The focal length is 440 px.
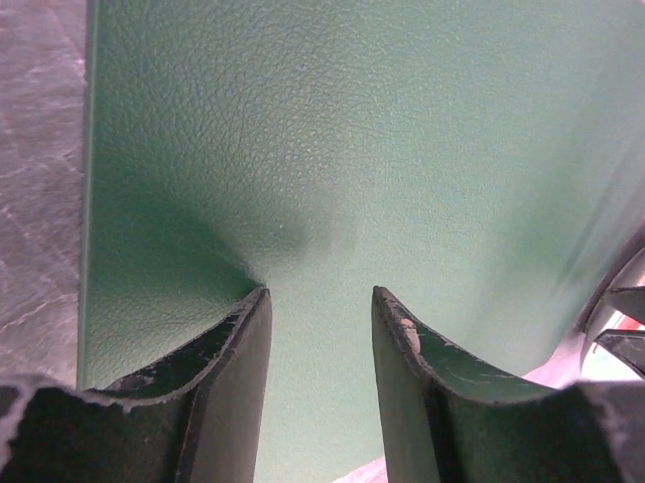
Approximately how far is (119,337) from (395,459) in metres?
0.084

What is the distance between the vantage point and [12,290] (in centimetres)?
10.3

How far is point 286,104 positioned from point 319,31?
0.068 ft

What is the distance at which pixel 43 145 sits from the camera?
3.62 inches

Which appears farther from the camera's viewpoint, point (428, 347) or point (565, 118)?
point (565, 118)

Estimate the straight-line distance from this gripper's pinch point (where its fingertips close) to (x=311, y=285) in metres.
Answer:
0.019

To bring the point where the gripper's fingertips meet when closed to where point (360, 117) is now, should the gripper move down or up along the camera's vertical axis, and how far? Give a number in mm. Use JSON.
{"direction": "up", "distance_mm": 59}

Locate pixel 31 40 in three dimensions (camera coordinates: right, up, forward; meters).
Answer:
(-0.055, 0.038, 0.082)

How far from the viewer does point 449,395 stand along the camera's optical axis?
62 mm

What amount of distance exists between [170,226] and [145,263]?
12 mm

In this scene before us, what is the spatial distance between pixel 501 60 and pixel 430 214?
6.7cm

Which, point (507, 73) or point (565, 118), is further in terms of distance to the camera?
point (565, 118)

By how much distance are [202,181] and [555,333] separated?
42.5 cm

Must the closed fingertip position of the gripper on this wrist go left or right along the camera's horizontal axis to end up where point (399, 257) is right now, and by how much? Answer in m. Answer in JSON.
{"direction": "right", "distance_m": 0.035}

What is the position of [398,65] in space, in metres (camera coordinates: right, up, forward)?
(0.024, 0.056, 0.137)

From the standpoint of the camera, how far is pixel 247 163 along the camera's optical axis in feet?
0.403

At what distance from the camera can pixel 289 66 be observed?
11.5 cm

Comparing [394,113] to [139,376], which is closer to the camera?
[139,376]

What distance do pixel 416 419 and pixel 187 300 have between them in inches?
3.34

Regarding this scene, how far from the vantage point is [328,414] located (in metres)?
0.227

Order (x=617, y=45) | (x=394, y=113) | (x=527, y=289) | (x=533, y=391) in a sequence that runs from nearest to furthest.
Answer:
(x=533, y=391), (x=394, y=113), (x=617, y=45), (x=527, y=289)

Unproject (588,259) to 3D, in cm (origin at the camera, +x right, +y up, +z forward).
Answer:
(22.9, -1.5, 37.1)

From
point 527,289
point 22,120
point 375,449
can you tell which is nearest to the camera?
point 22,120

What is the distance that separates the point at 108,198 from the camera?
10.6cm

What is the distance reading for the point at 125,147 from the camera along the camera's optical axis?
10.2cm

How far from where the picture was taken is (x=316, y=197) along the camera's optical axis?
14.6 cm

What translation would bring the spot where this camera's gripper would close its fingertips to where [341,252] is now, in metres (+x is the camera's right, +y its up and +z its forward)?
(0.008, 0.015, 0.019)
